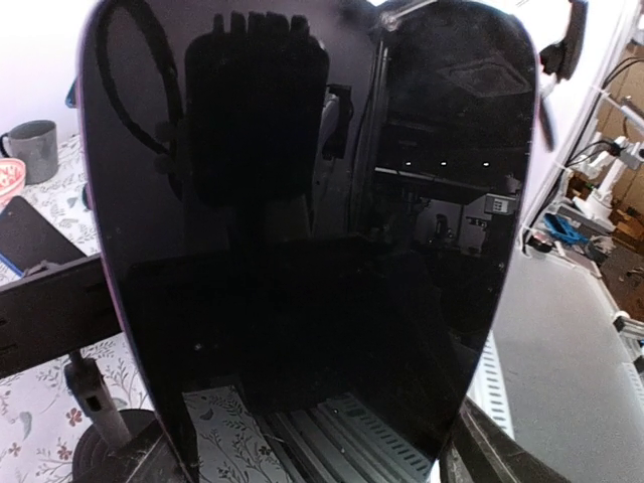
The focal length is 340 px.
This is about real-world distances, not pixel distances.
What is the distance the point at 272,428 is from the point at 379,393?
24 millimetres

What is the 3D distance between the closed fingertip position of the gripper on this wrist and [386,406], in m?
0.033

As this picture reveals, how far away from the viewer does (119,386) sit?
25.6 cm

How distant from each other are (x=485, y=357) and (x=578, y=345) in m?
0.233

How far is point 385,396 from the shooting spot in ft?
0.220

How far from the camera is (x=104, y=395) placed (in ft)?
0.438

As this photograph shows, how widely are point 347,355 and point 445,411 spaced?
3.2 cm

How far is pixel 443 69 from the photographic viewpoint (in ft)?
0.141

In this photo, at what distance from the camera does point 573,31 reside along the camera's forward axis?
0.267 metres

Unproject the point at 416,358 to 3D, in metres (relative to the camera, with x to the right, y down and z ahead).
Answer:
(0.019, 0.024, 0.064)

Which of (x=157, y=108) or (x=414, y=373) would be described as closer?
(x=157, y=108)

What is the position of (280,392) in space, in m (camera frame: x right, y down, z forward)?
(-0.008, 0.031, 0.062)

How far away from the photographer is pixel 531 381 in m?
0.369

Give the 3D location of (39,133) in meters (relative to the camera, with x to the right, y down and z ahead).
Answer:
(-0.487, -0.181, 0.443)

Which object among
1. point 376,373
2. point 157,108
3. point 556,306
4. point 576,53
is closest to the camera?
point 157,108

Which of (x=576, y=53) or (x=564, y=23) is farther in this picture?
(x=576, y=53)

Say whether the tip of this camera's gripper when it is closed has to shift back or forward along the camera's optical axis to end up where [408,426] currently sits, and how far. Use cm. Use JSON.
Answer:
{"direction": "back", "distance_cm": 2.2}

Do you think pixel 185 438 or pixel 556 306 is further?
pixel 556 306

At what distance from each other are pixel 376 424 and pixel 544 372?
0.465 metres

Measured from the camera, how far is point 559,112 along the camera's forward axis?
534mm

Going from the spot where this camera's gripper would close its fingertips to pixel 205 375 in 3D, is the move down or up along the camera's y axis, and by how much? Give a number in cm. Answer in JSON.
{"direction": "up", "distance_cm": 2.6}

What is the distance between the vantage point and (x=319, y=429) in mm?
68

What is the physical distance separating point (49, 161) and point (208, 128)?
610 millimetres

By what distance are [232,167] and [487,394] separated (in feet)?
1.355

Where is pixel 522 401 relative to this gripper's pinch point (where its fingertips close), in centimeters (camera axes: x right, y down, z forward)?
(25.3, 15.3, 24.7)

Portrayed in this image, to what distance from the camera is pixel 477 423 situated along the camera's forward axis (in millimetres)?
65

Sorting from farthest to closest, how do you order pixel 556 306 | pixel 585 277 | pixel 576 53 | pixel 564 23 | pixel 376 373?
1. pixel 585 277
2. pixel 556 306
3. pixel 576 53
4. pixel 564 23
5. pixel 376 373
